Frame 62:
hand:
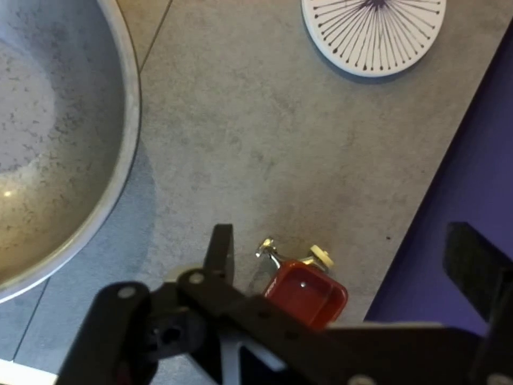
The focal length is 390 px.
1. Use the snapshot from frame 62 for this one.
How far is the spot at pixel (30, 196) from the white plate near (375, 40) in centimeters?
About 24.5 centimeters
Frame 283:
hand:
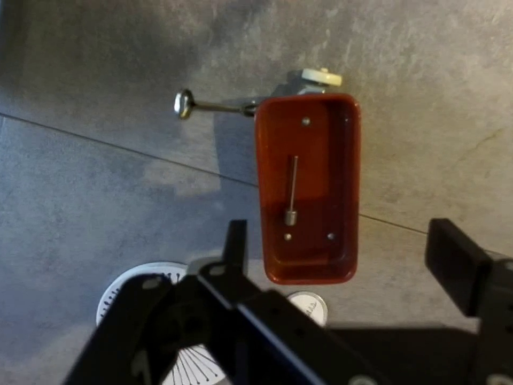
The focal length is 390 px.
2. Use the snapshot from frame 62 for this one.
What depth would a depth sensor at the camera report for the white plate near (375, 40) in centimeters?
About 26.7 centimeters
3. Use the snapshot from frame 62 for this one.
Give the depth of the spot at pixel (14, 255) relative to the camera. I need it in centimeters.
About 21.2 centimeters
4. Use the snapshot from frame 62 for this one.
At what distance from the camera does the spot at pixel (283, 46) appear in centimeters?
About 26.4 centimeters
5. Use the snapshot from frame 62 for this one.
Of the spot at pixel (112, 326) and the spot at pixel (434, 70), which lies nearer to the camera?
The spot at pixel (112, 326)
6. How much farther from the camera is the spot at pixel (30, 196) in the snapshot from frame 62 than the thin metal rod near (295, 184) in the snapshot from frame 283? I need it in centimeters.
3.5 centimeters
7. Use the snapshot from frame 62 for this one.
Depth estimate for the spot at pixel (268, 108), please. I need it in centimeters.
About 26.8 centimeters
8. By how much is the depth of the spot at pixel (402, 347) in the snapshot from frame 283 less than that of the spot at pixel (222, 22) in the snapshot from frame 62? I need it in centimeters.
16.6 centimeters
